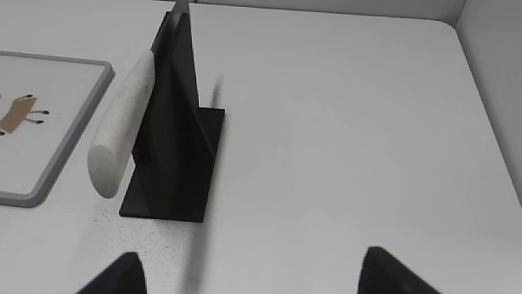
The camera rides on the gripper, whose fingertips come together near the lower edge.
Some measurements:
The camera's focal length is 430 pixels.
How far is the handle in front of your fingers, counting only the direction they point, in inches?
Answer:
Close to 6 inches.
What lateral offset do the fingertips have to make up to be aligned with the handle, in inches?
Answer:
Roughly 3 inches left.
